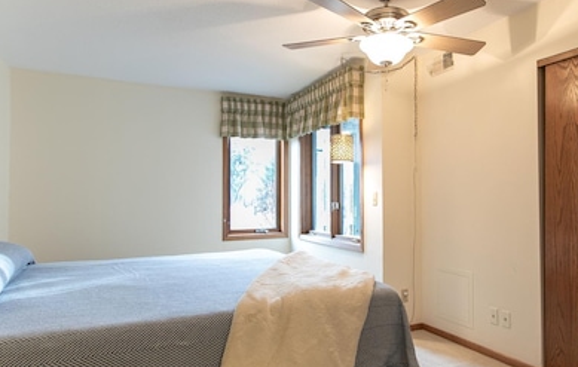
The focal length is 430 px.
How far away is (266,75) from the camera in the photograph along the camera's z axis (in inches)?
161

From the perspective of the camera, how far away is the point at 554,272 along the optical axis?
234 cm

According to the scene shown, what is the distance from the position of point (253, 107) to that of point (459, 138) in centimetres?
250

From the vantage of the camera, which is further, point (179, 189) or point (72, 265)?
point (179, 189)

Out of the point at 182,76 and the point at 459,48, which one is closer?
the point at 459,48

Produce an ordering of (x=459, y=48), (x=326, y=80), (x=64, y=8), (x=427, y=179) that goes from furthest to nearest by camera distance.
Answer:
(x=326, y=80) → (x=427, y=179) → (x=64, y=8) → (x=459, y=48)

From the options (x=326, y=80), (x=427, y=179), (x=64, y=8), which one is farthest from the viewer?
(x=326, y=80)

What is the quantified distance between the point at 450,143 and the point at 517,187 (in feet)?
2.28

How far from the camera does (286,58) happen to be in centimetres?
359

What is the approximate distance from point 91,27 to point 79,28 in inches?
4.0

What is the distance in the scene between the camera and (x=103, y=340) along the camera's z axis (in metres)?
1.46

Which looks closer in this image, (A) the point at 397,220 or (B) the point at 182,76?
(A) the point at 397,220

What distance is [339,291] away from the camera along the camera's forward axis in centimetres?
175

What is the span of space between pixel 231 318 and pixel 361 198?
2261 mm

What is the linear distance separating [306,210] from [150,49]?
2253 millimetres

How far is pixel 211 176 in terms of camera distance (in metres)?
4.80

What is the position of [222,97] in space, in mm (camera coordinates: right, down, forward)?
(-691, -933, 4785)

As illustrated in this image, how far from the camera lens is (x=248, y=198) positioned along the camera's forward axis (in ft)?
16.5

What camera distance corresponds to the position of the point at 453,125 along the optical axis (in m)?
3.10

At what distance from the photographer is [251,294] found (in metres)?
1.76

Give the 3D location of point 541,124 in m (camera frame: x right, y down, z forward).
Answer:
(1.56, -0.37, 2.44)

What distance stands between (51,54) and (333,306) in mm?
3286

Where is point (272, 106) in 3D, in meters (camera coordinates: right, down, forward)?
(-0.16, -0.88, 4.93)
